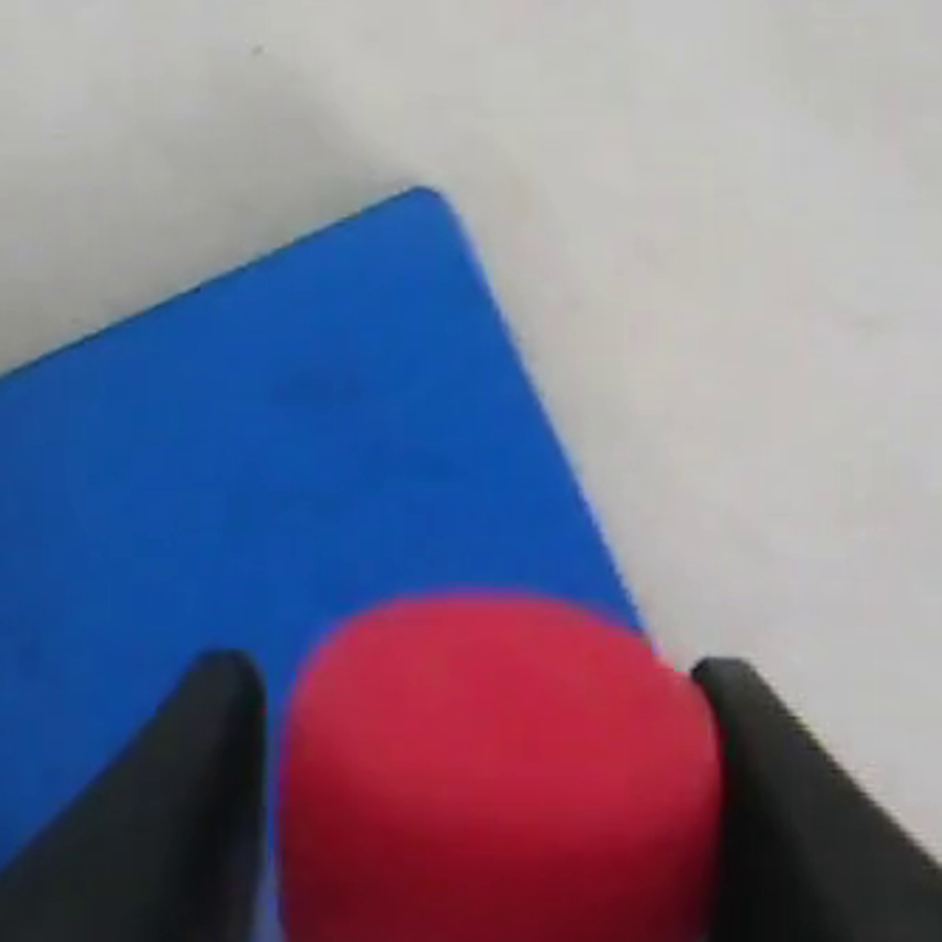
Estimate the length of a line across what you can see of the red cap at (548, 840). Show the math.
Physical size ≈ 3.0 cm
Endpoints: (281, 818), (714, 854)
Apparent size = √((714 − 281)² + (854 − 818)²) = 434 px
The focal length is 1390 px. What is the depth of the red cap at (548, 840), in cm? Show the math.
Depth = focal length × physical size ÷ apparent size = 1390 × 3.0 ÷ 434 = 9.6 cm
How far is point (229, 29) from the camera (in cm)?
21.3
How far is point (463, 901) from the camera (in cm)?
8.9
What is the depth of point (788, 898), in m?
0.083
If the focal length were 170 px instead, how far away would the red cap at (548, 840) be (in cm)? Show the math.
Depth = focal length × physical size ÷ apparent size = 170 × 3.0 ÷ 434 = 1.2 cm
